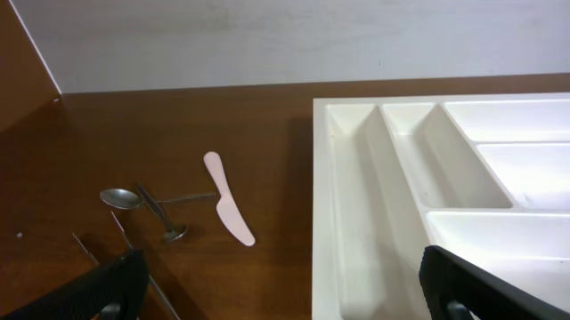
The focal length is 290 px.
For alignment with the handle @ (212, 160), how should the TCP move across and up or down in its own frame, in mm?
To center the handle @ (212, 160) on the tool axis, the gripper moves 103 millimeters to the left and 104 millimeters down.
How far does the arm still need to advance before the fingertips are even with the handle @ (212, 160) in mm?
Around 290 millimeters forward.
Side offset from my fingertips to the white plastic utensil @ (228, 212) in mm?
For the white plastic utensil @ (228, 212): 65 millimeters to the left.
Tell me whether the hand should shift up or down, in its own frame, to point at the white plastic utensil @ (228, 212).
For pointing at the white plastic utensil @ (228, 212), the required vertical shift in the gripper's frame is down.
